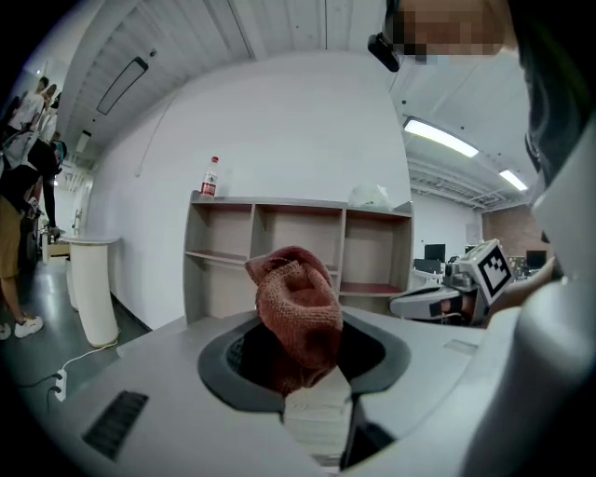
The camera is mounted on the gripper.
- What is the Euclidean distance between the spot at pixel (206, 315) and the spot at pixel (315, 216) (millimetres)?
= 737
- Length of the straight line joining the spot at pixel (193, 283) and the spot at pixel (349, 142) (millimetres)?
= 991
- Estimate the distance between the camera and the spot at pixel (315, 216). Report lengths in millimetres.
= 580
